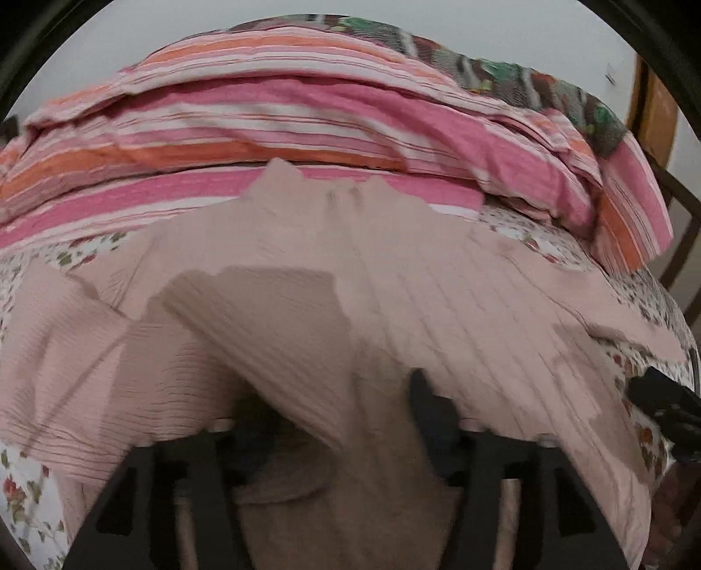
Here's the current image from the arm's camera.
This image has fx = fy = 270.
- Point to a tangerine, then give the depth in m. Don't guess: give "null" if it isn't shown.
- null
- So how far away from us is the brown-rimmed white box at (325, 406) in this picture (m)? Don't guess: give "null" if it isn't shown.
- null
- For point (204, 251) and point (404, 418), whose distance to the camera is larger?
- point (204, 251)
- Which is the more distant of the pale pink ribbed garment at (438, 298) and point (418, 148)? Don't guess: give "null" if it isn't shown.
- point (418, 148)
